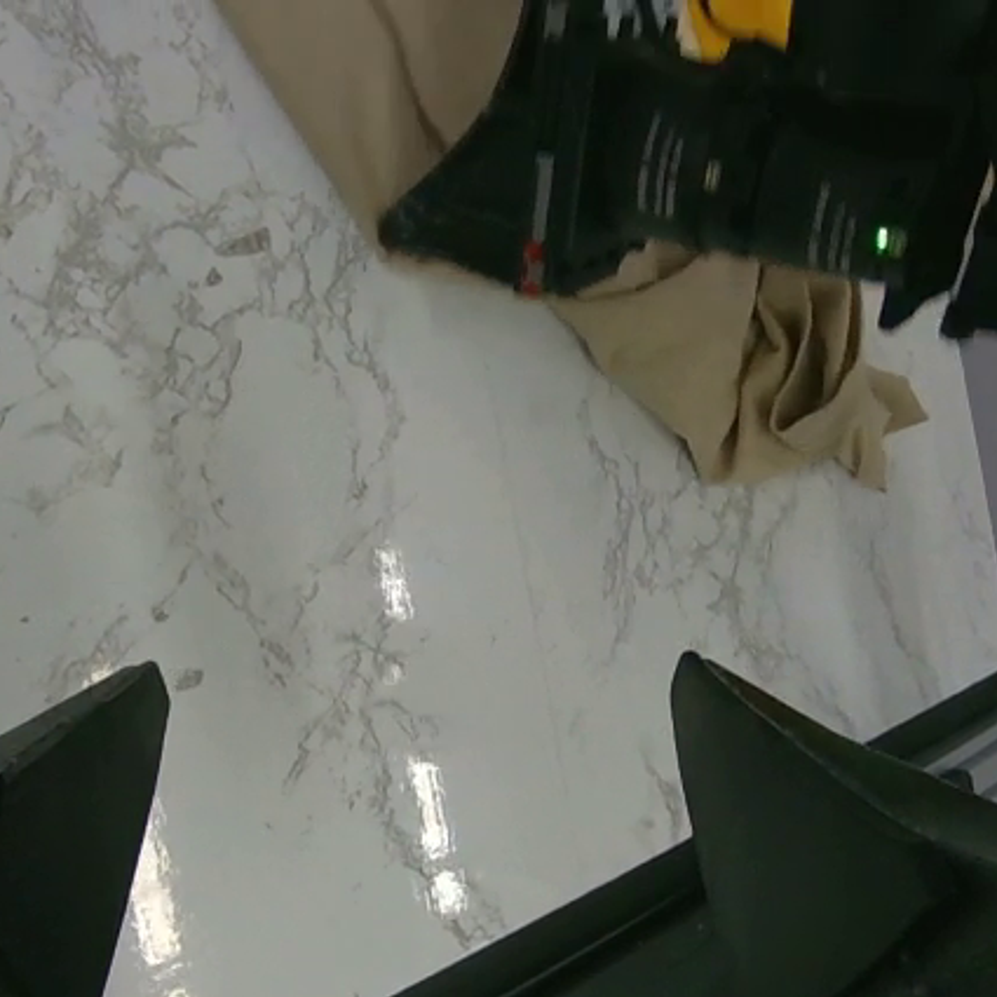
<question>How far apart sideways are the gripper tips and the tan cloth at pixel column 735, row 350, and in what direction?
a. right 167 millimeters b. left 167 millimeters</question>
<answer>a. right 167 millimeters</answer>
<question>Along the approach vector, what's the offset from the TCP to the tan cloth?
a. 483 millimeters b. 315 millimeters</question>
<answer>b. 315 millimeters</answer>
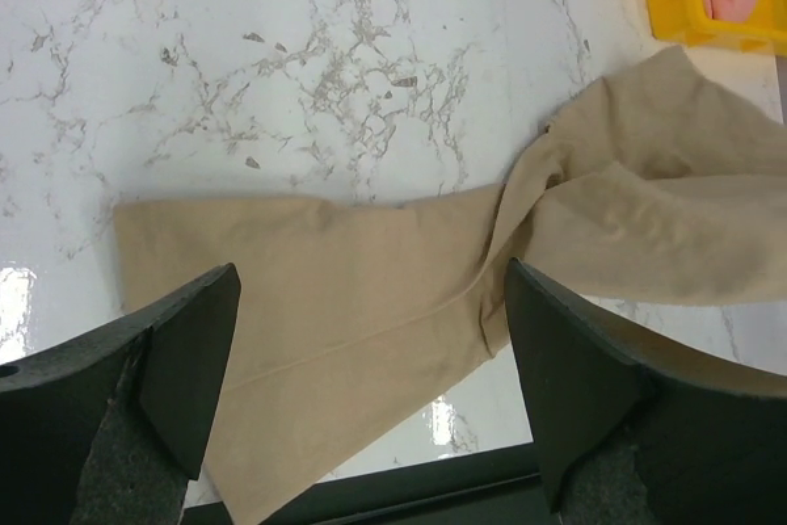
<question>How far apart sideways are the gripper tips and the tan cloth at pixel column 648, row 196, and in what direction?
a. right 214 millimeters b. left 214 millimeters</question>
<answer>a. right 214 millimeters</answer>
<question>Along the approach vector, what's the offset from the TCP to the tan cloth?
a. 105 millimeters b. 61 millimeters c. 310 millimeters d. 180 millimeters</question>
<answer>d. 180 millimeters</answer>
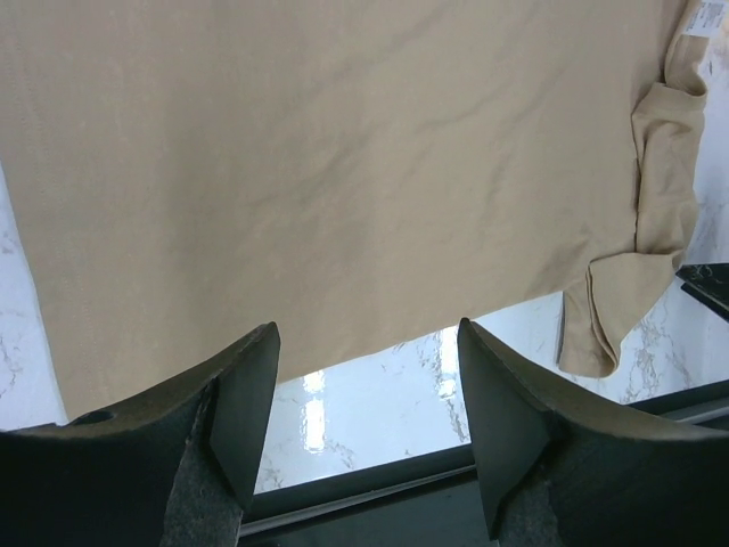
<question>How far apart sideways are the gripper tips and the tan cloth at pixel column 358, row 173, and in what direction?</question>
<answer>left 7 millimeters</answer>
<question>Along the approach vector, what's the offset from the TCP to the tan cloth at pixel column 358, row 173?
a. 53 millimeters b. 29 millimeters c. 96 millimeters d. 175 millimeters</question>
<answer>d. 175 millimeters</answer>
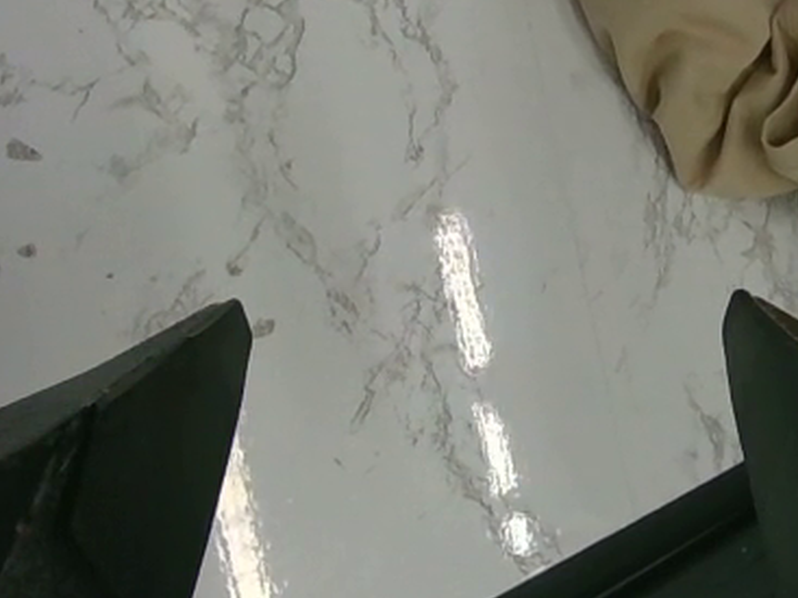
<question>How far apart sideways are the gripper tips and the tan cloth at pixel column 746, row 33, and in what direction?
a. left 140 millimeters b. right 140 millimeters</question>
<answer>b. right 140 millimeters</answer>
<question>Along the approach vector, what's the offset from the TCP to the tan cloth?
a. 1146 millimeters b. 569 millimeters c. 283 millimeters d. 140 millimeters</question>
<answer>c. 283 millimeters</answer>
